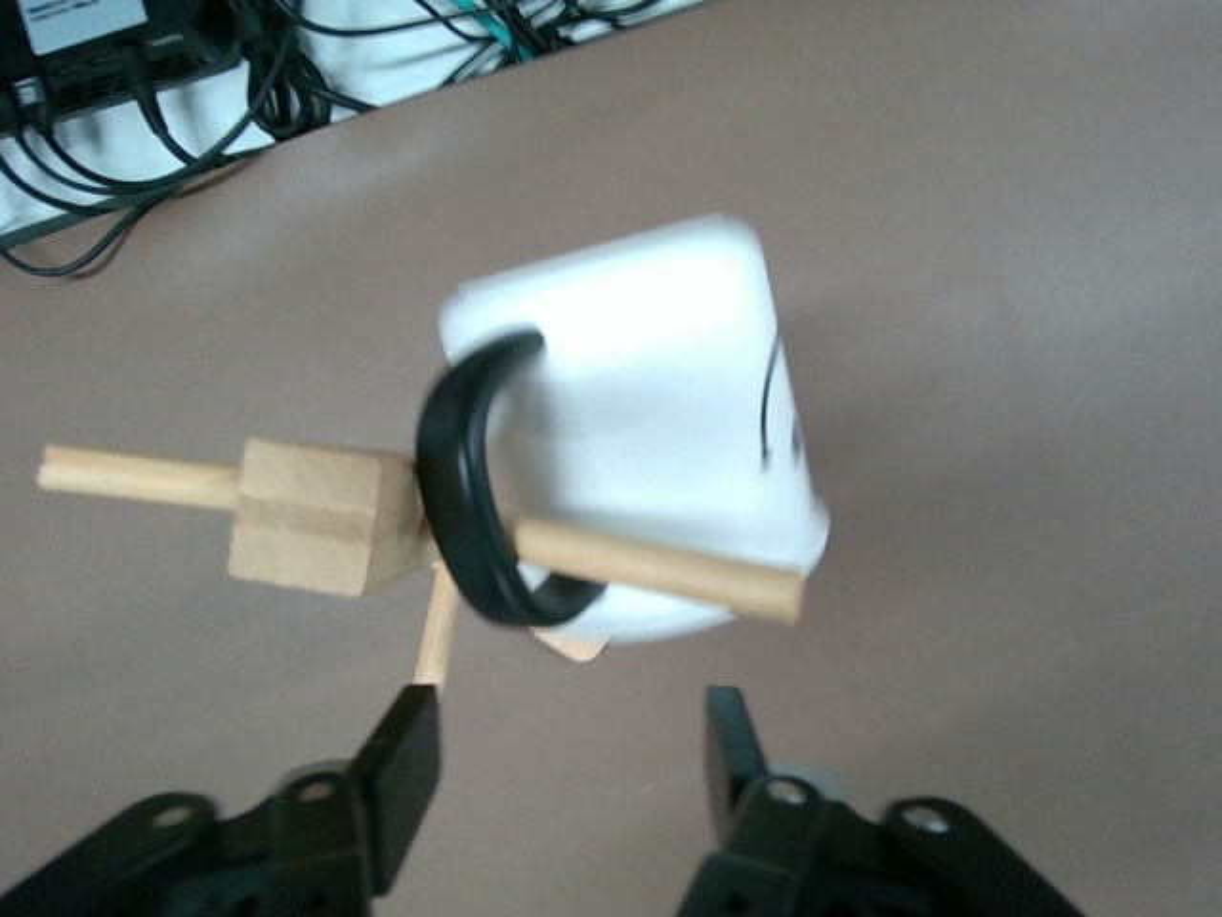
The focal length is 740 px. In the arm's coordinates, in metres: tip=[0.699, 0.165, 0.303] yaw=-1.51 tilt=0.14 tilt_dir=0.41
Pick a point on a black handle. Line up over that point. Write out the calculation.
Black handle: pixel (451, 434)
Going straight down, the gripper lands at: (625, 585)
Error right in the image ≈ -0.020 m
Error up in the image ≈ 0.068 m
Image right, in the arm's axes = (cos(yaw), sin(yaw)) = (cos(-1.51), sin(-1.51)) = (0.061, -0.998)
Image up, in the arm's axes = (-sin(yaw), cos(yaw)) = (0.998, 0.061)
Move = error right × image right + error up × image up = -0.020 × (0.061, -0.998) + 0.068 × (0.998, 0.061) = (0.067, 0.024) m
Target = tip + move = (0.699, 0.165) + (0.067, 0.024) = (0.766, 0.189) m
Length of the move = √(0.067² + 0.024²) = 0.071 m
Lined up before moving (within 0.02 m)? 0.071 ≥ 0.02, so no
